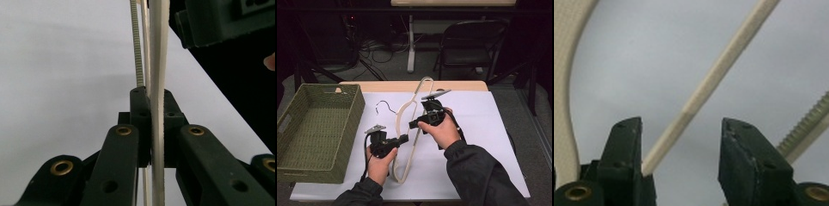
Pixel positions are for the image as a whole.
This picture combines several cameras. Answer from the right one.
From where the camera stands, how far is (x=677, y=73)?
0.896ft

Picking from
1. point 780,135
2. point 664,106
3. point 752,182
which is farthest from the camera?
point 664,106

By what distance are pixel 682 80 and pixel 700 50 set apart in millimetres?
30

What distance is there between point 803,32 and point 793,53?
0.059 feet

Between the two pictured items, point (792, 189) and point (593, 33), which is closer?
point (792, 189)

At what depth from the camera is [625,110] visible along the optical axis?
0.920 feet

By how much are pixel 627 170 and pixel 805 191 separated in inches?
1.62

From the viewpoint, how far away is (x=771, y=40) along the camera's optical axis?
25.2cm

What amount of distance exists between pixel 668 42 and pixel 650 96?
0.05m

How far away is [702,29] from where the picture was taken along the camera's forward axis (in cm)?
27.9

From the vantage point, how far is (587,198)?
6.3 centimetres

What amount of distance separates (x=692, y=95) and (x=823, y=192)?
189 mm

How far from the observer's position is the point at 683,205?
233mm

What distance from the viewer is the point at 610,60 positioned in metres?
0.31

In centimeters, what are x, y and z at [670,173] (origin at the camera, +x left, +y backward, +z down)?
(1.7, -24.5, 5.7)

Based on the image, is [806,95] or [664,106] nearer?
[806,95]

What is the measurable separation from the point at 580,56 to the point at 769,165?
294 millimetres

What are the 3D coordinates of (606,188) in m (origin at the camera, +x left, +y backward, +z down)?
(0.020, -0.069, 0.020)

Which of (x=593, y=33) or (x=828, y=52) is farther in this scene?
(x=593, y=33)

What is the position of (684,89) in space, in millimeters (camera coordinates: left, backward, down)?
(6, -265, -11)

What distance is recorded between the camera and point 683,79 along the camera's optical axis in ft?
0.88

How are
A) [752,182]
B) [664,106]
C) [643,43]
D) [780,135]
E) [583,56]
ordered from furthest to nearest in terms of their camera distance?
[583,56] → [643,43] → [664,106] → [780,135] → [752,182]

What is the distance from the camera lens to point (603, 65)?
0.31 meters
